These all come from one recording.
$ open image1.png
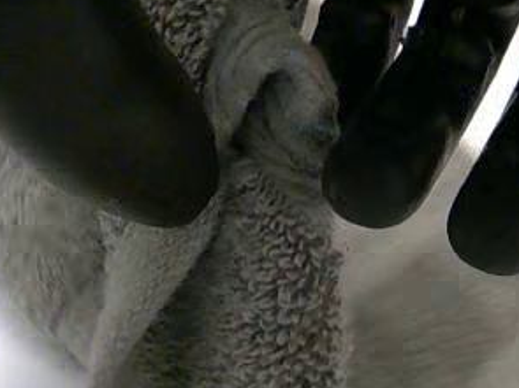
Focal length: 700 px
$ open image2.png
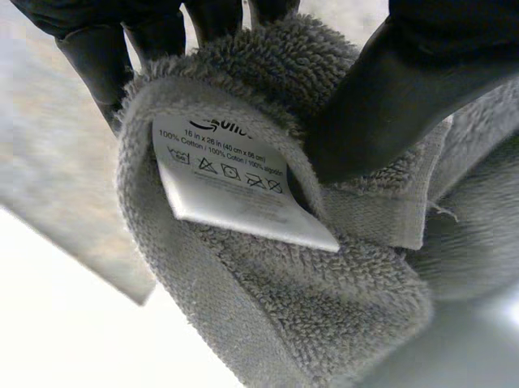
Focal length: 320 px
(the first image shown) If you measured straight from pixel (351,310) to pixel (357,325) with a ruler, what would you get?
7 mm

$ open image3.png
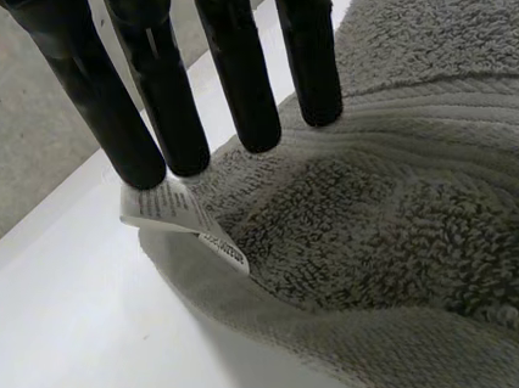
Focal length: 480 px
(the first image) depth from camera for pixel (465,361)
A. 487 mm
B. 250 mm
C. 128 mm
B.

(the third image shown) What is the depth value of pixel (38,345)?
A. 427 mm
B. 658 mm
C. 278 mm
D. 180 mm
C.

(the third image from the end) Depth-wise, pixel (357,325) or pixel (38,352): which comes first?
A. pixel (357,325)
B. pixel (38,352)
B.

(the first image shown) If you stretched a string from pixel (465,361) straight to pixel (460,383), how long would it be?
12 mm

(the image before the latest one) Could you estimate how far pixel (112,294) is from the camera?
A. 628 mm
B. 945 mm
A.

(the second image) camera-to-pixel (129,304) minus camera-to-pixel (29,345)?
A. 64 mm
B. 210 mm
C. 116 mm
B.

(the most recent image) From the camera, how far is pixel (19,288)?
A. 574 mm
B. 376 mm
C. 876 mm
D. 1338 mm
B.

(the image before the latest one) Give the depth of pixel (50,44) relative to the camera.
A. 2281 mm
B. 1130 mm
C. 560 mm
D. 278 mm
C.

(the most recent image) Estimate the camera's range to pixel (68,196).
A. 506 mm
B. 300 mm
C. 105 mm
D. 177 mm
A.

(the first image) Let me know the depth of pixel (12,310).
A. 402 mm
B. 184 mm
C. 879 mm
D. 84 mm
B.

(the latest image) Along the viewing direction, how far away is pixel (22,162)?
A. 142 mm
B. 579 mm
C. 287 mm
B.

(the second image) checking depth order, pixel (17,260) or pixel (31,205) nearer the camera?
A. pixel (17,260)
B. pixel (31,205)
A.

